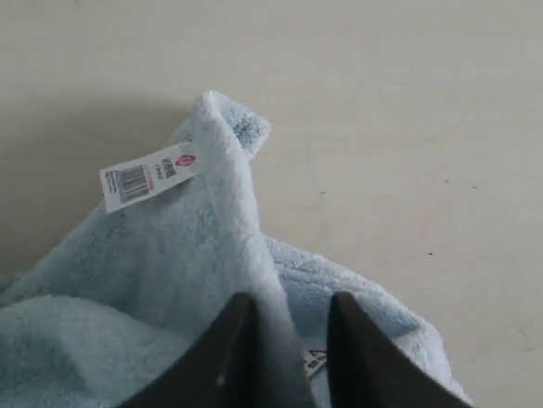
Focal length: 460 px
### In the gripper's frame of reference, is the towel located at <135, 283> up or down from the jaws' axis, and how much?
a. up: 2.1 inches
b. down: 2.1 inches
b

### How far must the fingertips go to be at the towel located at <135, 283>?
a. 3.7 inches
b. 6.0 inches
b

